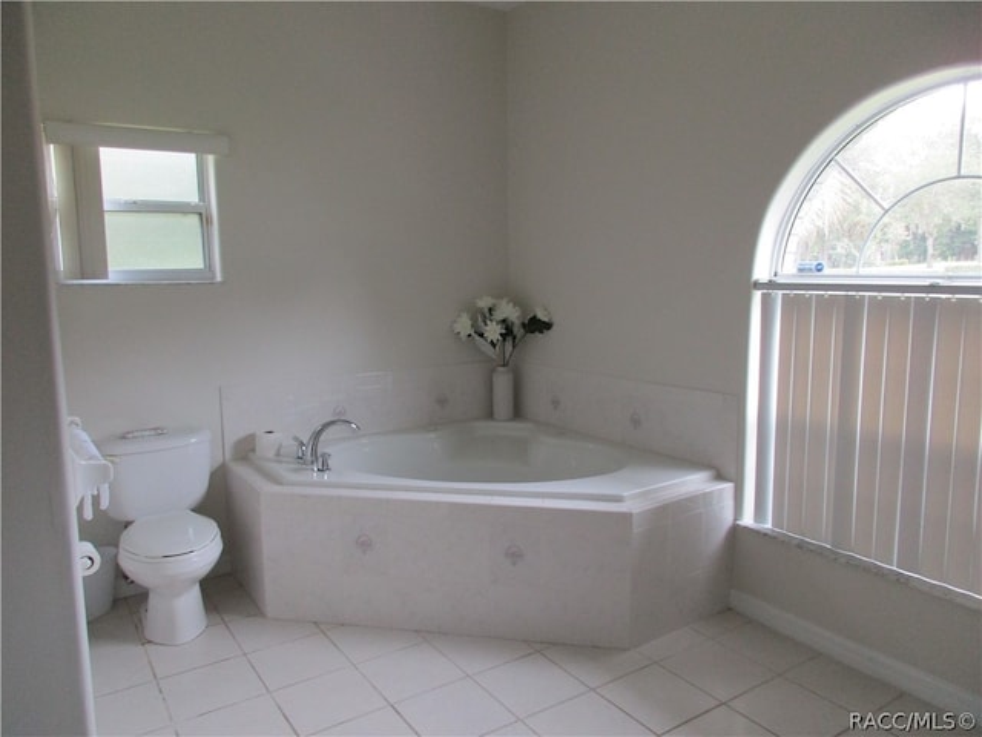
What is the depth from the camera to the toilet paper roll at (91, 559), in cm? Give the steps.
Edges: (83, 541), (90, 576)
Real span across the line of sight: about 6.5 cm
Span in pixels = sqrt((90 - 83)^2 + (576 - 541)^2) = 36 px
Focal length: about 720 px
Distance = focal length * real span / span in pixels = 720 * 6.5 / 36 = 130.0 cm
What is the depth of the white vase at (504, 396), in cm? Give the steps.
Edges: (502, 366), (503, 421)
Real span across the line of sight: about 29.5 cm
Span in pixels = sqrt((503 - 502)^2 + (421 - 366)^2) = 55 px
Distance = focal length * real span / span in pixels = 720 * 29.5 / 55 = 386.2 cm
